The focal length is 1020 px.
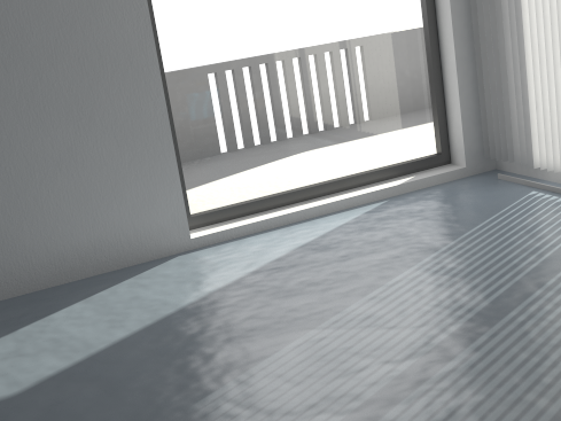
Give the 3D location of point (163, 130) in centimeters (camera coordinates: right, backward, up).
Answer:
(-99, -892, 69)

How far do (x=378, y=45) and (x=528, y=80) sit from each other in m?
1.55

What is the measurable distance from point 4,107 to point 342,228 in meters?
3.01

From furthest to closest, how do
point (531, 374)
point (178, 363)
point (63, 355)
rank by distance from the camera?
point (63, 355)
point (178, 363)
point (531, 374)

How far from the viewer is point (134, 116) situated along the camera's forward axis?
28.9ft

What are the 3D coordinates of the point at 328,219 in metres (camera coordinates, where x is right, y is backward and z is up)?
(0.45, -9.52, -0.09)

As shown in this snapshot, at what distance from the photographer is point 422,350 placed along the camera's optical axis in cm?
625

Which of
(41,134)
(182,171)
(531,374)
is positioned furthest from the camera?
(182,171)

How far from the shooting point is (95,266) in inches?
349

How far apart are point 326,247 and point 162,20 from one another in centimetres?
246

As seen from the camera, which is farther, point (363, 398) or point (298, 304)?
point (298, 304)

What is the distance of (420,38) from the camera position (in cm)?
1021

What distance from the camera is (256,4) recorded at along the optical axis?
943 cm

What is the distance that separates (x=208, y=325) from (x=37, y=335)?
1.31 metres

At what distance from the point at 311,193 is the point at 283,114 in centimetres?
81

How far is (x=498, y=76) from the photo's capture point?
9.84 m

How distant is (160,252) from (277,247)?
41.1 inches

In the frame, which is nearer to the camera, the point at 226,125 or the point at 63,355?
the point at 63,355

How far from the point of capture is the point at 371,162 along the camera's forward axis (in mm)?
10214

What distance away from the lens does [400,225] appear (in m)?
8.98

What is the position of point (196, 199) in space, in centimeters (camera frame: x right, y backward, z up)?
(-76, -951, 10)

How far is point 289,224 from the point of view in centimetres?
956

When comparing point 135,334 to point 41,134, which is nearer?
point 135,334
